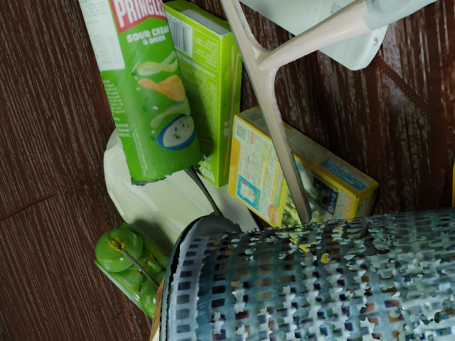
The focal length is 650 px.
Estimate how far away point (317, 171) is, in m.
0.535
